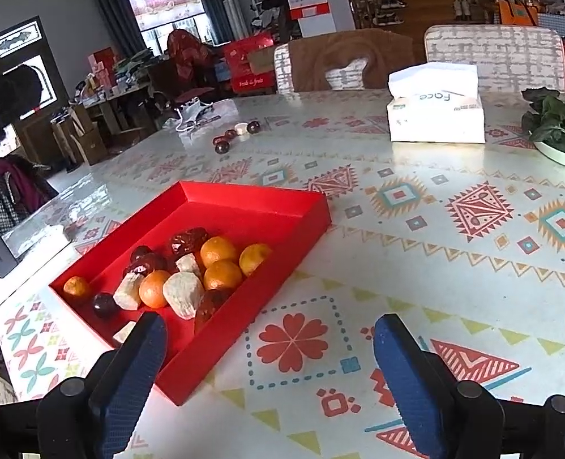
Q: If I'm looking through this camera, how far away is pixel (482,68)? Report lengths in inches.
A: 29.4 in
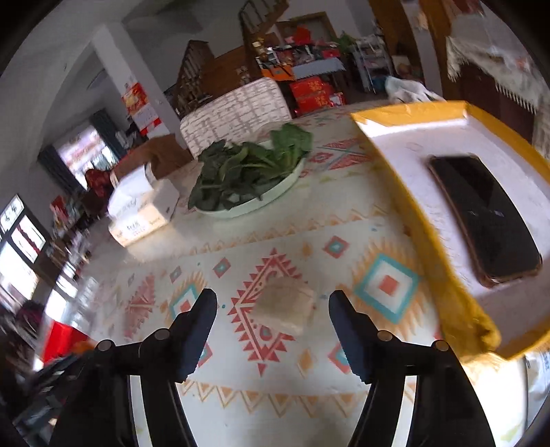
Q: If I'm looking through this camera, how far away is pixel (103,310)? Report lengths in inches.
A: 10.4 in
